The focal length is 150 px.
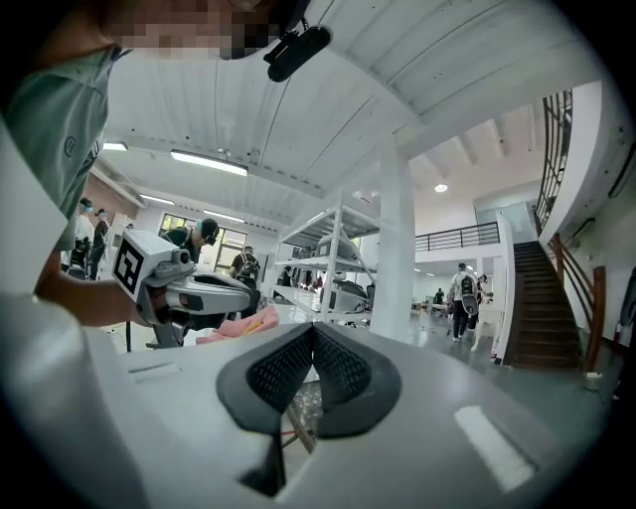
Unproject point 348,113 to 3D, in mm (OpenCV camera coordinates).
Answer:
(351, -1436, 1231)

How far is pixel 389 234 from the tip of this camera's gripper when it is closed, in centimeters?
129.8

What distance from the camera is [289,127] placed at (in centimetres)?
150.5

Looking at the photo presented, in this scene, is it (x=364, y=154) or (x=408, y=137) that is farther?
(x=364, y=154)

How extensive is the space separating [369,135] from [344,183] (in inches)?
31.87

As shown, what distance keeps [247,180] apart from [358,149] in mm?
2257

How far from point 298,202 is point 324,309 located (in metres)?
2.972

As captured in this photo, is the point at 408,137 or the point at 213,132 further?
the point at 213,132

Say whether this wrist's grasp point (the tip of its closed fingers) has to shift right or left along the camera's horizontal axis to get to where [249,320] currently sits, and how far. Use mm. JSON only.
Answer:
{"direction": "left", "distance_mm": 763}

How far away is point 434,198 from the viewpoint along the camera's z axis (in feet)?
18.002

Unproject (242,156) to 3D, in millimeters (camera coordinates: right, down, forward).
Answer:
(-1159, -1527, 2063)

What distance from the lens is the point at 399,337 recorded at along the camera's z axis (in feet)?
3.308

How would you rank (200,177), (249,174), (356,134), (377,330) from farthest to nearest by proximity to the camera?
(200,177) > (249,174) > (356,134) > (377,330)

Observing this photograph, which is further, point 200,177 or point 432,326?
point 432,326

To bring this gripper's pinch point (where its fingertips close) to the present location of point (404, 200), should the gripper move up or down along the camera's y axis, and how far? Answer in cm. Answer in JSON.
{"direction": "up", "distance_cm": 50.9}

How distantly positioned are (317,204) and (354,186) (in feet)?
3.436

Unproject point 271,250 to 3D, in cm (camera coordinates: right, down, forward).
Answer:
(-170.7, -4.0, 583.4)

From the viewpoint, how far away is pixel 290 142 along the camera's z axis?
174.3 centimetres

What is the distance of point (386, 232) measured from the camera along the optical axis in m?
1.245

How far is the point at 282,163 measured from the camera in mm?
2189

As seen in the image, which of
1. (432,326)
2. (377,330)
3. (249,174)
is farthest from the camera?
(432,326)

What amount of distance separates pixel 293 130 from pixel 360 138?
0.815 m

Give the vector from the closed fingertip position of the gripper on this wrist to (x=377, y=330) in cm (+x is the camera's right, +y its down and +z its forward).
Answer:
(51.4, 59.5, 98.4)

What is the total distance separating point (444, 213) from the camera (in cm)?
516.2

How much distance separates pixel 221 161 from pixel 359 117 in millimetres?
1821

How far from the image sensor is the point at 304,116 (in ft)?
4.391

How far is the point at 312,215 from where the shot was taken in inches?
132.89
